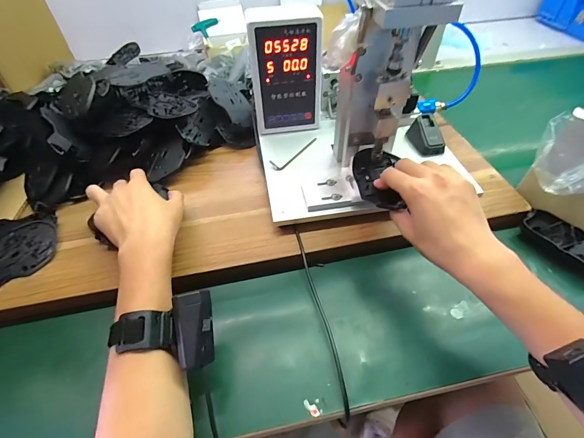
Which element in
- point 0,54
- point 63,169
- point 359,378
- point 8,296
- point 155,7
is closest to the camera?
point 359,378

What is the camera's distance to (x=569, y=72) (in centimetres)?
100.6

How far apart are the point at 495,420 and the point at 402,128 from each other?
0.459 meters

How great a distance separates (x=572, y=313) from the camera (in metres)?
0.275

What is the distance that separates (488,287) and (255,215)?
299 millimetres

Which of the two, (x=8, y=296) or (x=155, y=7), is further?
(x=155, y=7)

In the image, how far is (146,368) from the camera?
292 mm

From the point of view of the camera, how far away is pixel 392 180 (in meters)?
0.349

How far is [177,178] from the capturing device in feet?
1.737

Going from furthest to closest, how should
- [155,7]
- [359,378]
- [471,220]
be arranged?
[155,7] → [359,378] → [471,220]

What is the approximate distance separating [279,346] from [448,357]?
0.641 ft

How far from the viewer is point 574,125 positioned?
48.4 centimetres

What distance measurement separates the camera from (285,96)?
52.1cm

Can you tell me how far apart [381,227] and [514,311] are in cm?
18.4

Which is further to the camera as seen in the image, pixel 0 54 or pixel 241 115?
pixel 0 54

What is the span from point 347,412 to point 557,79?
1244 millimetres

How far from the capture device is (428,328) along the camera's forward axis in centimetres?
39.2

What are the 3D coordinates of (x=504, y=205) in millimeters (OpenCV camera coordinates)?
(312, -20, 471)

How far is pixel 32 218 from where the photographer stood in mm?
458

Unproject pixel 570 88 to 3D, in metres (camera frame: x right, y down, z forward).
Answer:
(0.893, -0.418, 1.031)

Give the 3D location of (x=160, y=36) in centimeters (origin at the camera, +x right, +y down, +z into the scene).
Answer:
(-40.7, -56.4, 99.5)

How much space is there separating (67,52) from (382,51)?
794 mm

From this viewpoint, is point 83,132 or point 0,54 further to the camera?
point 0,54
